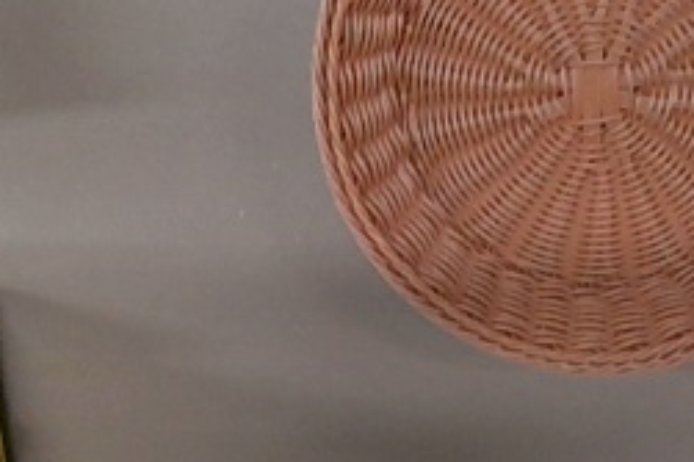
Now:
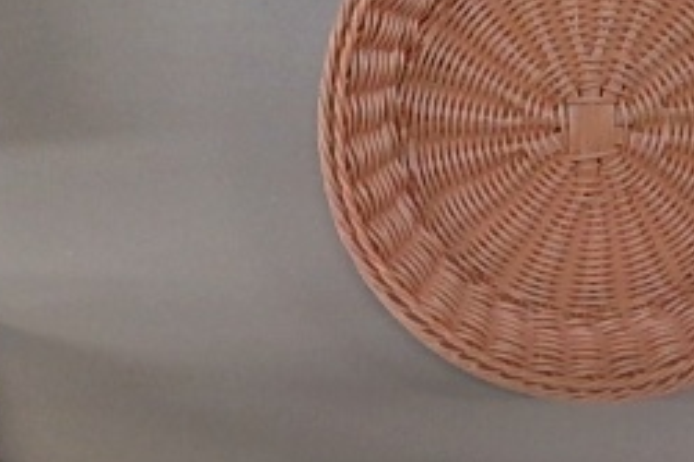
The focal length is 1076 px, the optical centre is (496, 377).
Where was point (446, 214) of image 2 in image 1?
[448, 181]
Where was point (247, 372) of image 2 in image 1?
[255, 339]
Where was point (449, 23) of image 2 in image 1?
out of view
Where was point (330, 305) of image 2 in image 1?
[335, 273]
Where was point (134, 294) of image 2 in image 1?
[143, 262]
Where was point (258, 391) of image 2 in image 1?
[267, 358]
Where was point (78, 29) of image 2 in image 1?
out of view
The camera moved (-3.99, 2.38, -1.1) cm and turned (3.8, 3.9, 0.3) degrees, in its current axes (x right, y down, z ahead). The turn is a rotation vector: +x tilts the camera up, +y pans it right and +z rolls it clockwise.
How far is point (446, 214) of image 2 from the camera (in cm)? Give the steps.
In image 1: (448, 181)
Lens distortion: small
Corrected for the turn = (448, 181) rotated by (-3.8, -3.9, -0.3) degrees = (374, 254)
Parallax in x = 374 - 446 = -72 px
Pixels from centre = 374 - 496 = -122 px
Depth = (focal length × move right - pixels from centre × move ahead) / parallax = (1076 × (-3.99) - (-122) × (-1.1)) / (-72) = (-4293.24 - 134.2) / (-72) = -4427.44 / (-72) = 61.5 cm
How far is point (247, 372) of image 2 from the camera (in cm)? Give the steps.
In image 1: (255, 339)
Lens distortion: small
Corrected for the turn = (255, 339) rotated by (-3.8, -3.9, -0.3) degrees = (177, 412)
Parallax in x = 177 - 247 = -70 px
Pixels from centre = 177 - 496 = -319 px
Depth = (focal length × move right - pixels from centre × move ahead) / parallax = (1076 × (-3.99) - (-319) × (-1.1)) / (-70) = (-4293.24 - 350.9) / (-70) = -4644.14 / (-70) = 66.3 cm
